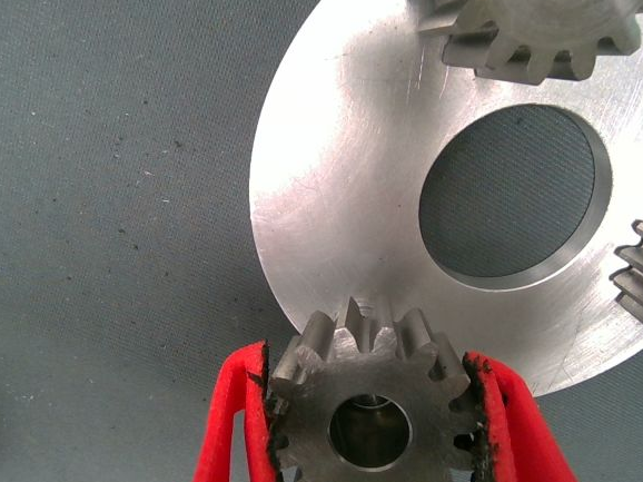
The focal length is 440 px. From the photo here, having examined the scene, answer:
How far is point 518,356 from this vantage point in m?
0.133

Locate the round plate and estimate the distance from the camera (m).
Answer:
[337, 183], 0.111 m

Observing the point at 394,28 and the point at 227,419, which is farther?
the point at 394,28

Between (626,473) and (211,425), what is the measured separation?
17.9 cm

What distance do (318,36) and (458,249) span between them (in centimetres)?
6.8

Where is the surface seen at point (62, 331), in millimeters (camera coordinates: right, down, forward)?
(-81, 28, 134)

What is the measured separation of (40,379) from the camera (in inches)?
5.55

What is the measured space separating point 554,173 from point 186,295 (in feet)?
0.362

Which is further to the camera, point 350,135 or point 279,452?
point 350,135

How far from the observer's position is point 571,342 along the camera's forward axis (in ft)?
0.434

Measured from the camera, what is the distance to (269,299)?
0.428ft

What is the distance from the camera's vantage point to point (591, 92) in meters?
0.104

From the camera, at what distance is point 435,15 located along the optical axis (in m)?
0.095

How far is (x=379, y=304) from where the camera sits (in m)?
0.098

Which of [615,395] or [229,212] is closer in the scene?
[229,212]

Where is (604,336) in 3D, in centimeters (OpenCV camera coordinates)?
(8.7, 2.9, 13.1)

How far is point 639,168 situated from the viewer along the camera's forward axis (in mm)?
112

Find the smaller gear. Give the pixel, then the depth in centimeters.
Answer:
[374, 419], 8.4 centimeters

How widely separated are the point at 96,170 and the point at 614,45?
11.8cm
